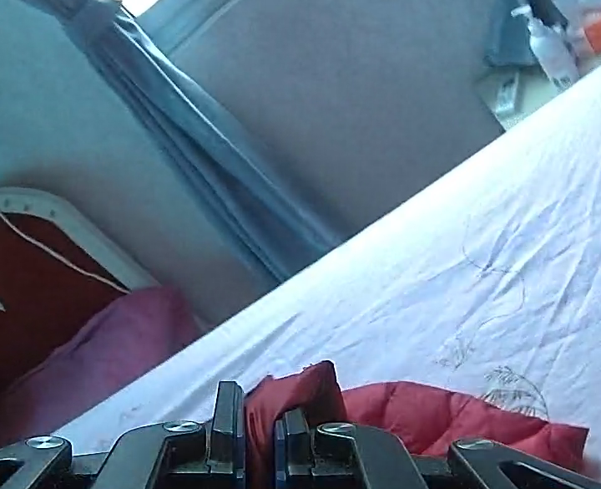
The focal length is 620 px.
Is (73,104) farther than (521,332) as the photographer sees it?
Yes

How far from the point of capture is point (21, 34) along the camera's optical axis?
117.7 centimetres

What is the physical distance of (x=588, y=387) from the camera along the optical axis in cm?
29.3

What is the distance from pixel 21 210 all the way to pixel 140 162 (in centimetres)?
30.8

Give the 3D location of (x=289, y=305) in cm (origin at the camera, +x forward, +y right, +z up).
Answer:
(55.2, -1.0, -5.4)

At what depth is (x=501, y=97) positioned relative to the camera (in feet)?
3.799

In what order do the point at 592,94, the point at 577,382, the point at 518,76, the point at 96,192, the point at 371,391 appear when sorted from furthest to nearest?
the point at 96,192 > the point at 518,76 > the point at 592,94 > the point at 371,391 > the point at 577,382

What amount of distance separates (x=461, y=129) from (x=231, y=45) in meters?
0.525

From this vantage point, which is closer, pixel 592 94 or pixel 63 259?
pixel 592 94

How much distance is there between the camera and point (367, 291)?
48.7 cm

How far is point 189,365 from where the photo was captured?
0.602m

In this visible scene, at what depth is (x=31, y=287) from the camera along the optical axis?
4.730 feet

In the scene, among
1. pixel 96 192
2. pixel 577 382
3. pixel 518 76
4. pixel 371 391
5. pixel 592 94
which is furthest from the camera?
pixel 96 192

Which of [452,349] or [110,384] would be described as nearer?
[452,349]

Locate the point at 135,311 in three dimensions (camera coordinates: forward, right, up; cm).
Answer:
(138.8, -37.8, -15.4)

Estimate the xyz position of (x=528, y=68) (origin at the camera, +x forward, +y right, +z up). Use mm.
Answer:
(1118, 447, 339)

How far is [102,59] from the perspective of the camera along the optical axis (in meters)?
1.083

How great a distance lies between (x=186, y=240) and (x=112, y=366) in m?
0.342

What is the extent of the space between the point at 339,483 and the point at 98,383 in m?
1.359

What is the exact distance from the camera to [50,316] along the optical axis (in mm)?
1484

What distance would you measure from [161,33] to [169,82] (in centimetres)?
19.5

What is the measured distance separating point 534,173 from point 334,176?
946 millimetres

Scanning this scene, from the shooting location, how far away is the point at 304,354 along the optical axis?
0.487 meters
